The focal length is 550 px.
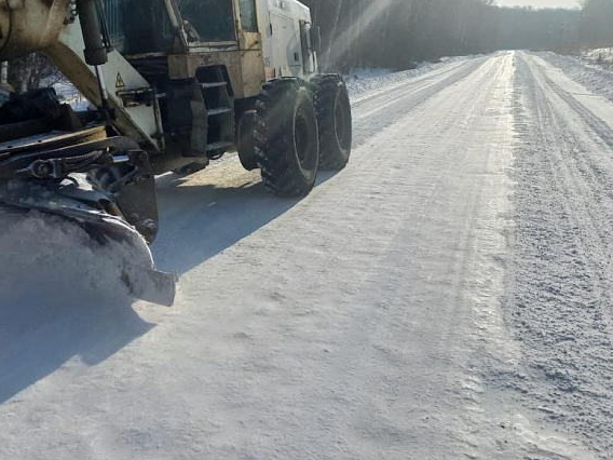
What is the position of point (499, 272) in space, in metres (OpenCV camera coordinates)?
(1.20, 0.26, 3.49)

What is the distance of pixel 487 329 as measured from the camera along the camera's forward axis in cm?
281

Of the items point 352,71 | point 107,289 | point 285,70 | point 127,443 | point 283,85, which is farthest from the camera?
point 352,71

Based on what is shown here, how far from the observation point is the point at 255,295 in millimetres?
3233

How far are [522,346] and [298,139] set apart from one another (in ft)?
11.6

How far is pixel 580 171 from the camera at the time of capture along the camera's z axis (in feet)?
19.8

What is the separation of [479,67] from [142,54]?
31004mm

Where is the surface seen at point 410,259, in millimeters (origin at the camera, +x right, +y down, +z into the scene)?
(698, 198, 3738)

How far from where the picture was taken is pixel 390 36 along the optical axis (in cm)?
3817

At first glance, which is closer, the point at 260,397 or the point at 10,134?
the point at 260,397

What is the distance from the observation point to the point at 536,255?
3.74 meters

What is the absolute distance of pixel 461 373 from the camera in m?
2.45

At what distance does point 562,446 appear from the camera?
6.65 ft

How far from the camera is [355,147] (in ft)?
26.4

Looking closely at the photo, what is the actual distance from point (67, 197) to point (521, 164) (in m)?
5.14

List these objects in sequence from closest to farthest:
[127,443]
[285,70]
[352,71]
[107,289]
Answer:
[127,443] → [107,289] → [285,70] → [352,71]

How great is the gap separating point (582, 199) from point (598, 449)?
11.2ft

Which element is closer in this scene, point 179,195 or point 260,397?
point 260,397

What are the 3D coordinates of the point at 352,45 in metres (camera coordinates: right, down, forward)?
(2.80, -11.31, 33.69)

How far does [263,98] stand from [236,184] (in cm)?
136

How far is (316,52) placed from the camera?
28.5ft

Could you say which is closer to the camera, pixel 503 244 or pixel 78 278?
pixel 78 278

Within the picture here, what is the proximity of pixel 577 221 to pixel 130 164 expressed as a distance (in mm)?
3386
